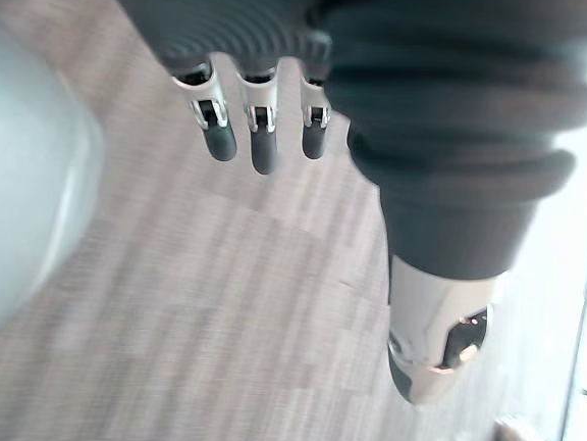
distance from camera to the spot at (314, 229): 77.8 cm
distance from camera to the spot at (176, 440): 62.2 cm
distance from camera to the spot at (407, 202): 6.8 cm
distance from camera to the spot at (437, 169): 5.9 cm
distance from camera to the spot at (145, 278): 57.1 cm
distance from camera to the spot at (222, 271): 65.2 cm
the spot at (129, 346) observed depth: 56.4 cm
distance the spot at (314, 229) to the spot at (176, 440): 52.0 cm
